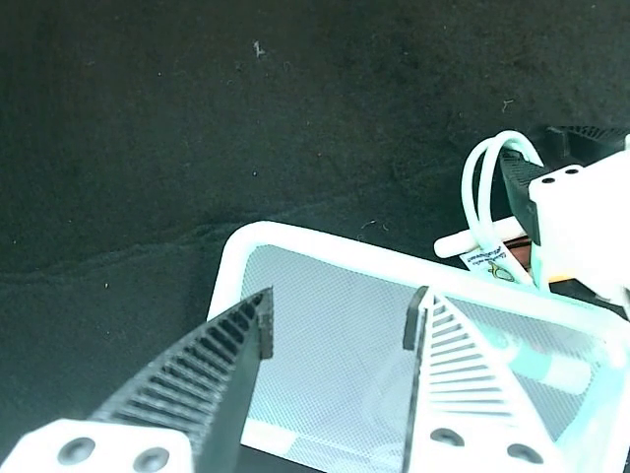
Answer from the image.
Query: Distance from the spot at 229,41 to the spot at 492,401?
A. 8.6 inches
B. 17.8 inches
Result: A
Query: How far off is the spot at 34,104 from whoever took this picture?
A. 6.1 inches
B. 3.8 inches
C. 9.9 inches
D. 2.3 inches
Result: C
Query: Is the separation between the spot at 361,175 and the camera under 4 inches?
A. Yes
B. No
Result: B
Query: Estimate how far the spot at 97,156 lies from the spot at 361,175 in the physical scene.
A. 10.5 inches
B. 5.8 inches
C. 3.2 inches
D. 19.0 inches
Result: B
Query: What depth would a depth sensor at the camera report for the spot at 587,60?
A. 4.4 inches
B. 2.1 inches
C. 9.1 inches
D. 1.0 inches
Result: C
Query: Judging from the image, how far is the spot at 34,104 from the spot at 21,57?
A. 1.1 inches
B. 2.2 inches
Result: A
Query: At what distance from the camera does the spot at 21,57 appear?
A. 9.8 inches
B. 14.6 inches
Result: A
